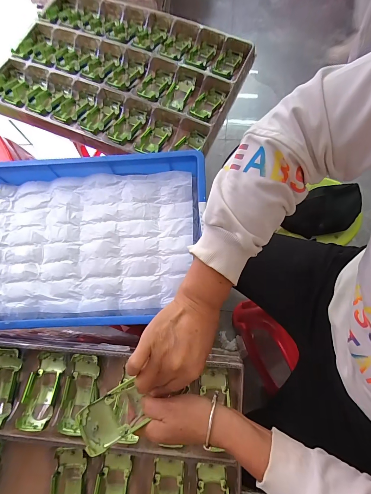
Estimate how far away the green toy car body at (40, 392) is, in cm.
47.9
